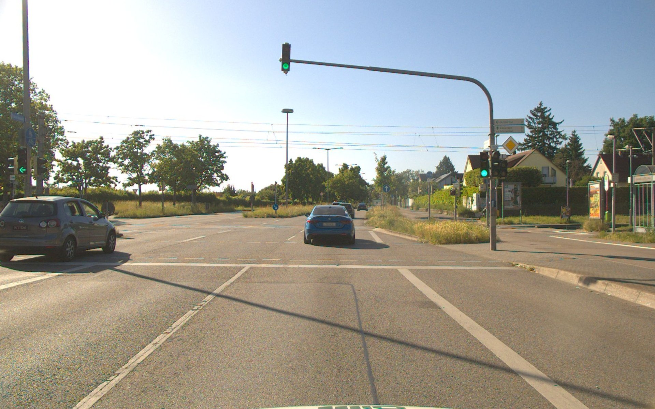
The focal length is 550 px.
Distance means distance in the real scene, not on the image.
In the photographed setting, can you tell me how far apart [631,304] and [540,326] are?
2.55m

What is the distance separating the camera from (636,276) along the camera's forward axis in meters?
10.7

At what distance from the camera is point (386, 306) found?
26.5ft

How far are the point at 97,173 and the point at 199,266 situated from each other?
6297cm

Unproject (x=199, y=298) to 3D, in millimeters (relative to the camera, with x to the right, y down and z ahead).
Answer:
(-2059, 1434, 8479)

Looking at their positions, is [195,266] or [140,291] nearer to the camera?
[140,291]

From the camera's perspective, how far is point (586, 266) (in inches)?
496

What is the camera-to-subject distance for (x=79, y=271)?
11.7m

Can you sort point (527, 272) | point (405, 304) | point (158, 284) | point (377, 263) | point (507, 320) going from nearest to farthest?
point (507, 320), point (405, 304), point (158, 284), point (527, 272), point (377, 263)

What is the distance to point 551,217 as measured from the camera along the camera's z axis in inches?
1688

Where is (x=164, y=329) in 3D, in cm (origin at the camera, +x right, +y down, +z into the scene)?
(-196, 143, 641)

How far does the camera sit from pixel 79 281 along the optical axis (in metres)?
10.0

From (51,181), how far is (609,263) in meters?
68.1

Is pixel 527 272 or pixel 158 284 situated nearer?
pixel 158 284

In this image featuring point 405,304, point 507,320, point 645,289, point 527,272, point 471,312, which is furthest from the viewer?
point 527,272

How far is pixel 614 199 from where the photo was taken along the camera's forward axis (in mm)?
52837

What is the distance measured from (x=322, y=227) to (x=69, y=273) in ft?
30.7

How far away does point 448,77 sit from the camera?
18.0 m

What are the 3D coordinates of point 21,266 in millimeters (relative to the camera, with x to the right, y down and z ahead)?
(-6989, 1393, 12358)

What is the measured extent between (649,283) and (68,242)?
41.8ft

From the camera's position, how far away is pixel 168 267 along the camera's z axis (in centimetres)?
1247

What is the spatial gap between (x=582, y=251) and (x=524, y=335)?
11.4 meters
